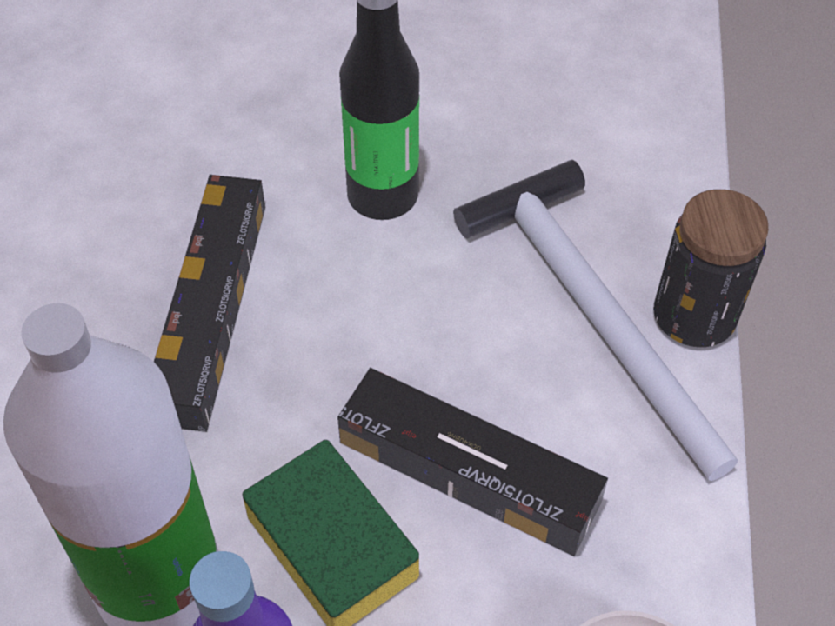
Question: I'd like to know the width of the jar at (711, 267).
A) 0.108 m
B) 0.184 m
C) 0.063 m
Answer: C) 0.063 m

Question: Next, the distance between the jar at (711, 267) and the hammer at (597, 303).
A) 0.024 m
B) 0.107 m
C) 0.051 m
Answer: B) 0.107 m

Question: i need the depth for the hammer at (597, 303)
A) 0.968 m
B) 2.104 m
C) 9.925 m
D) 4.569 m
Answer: A) 0.968 m

